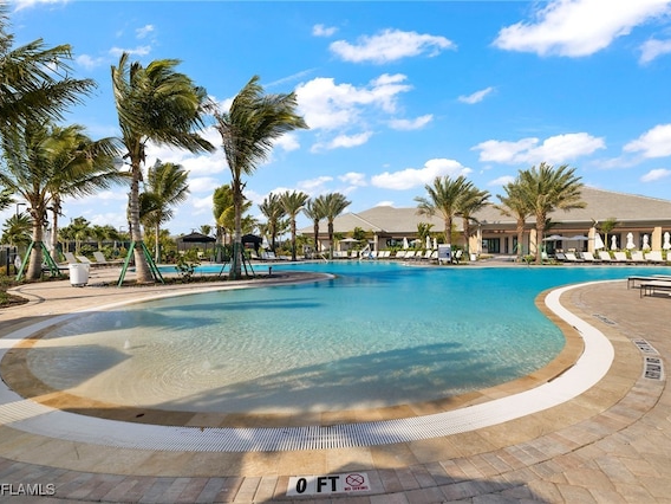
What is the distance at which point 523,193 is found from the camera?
28651 millimetres

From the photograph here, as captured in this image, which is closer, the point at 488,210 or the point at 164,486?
the point at 164,486

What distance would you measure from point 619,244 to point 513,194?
16546mm

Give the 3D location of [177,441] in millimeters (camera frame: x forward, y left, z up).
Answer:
(3227, 1362, -1646)

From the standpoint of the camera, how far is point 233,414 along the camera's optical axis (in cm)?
385

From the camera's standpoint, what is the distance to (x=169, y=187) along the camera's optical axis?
93.9 ft

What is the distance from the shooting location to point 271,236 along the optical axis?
43.5 m

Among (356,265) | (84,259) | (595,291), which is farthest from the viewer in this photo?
(356,265)

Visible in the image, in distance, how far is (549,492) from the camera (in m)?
2.37

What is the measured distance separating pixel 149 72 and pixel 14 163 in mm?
7326

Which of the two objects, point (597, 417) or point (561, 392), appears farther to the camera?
point (561, 392)

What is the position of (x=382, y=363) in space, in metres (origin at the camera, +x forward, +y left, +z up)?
(5.64, -0.74, -1.74)

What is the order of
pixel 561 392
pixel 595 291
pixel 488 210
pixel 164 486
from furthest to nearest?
pixel 488 210, pixel 595 291, pixel 561 392, pixel 164 486

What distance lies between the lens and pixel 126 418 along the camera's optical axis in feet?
12.5

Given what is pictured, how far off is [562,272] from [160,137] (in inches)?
923

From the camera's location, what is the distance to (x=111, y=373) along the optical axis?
539cm

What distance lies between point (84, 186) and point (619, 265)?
35683 millimetres

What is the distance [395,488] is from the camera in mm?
2454

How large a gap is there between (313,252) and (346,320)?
103ft

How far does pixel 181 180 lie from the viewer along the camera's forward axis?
95.3ft

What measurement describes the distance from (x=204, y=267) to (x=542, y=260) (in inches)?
1035

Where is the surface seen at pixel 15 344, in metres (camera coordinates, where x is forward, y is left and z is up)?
(6.69, 5.62, -1.64)
